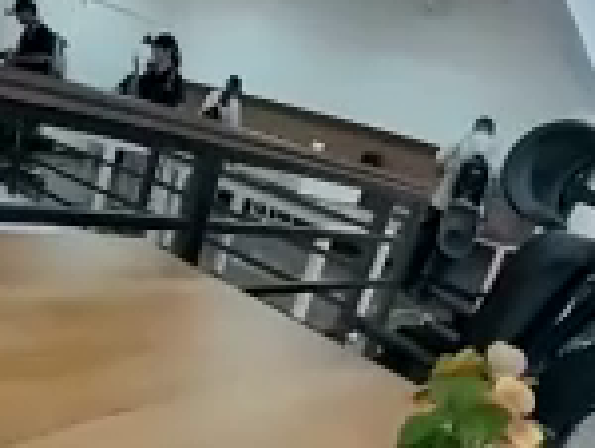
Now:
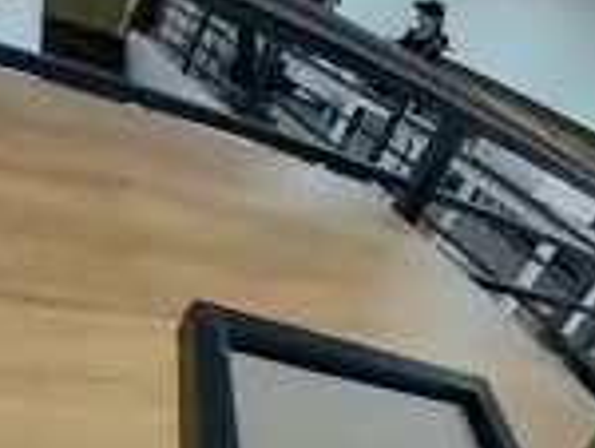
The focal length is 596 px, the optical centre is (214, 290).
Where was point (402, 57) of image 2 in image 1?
[150, 111]
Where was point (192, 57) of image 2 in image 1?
out of view
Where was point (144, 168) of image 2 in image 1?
out of view
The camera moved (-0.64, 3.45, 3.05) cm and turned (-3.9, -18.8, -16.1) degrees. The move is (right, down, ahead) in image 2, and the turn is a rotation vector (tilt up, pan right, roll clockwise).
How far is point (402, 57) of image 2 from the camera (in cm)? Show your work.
Same point in image 1: (150, 111)
Lens distortion: too large to triangulate
Estimated depth ≈ 100.8 cm
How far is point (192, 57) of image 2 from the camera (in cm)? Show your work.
Same point in image 1: out of view, so can't triangulate
Estimated depth ≈ 495.3 cm
